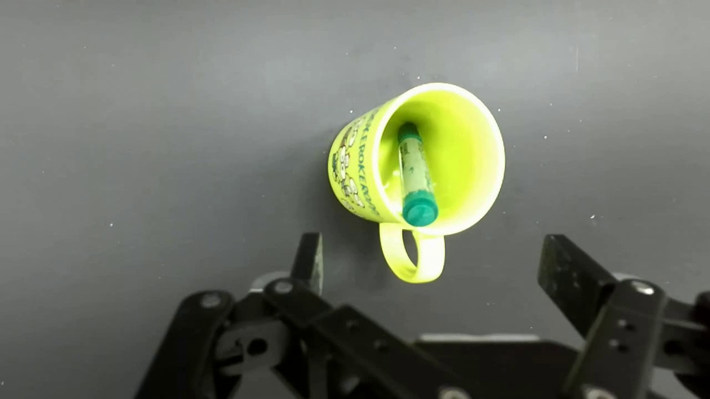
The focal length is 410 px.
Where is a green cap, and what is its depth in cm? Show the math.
Pixel: (420, 211)
Endpoints: (420, 190), (420, 226)
Size in pixels = 226 - 190 = 36 px
Physical size ≈ 1.9 cm
Distance from the camera = focal length · physical size / size in pixels = 410 · 1.9 / 36 = 21.6 cm
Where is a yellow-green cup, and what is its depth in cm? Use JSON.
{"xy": [459, 132], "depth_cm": 26.7}
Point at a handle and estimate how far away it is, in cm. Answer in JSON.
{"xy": [420, 273], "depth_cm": 25.3}
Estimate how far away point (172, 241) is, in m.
0.27
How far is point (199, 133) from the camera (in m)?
0.28
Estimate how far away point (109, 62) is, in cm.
25.8
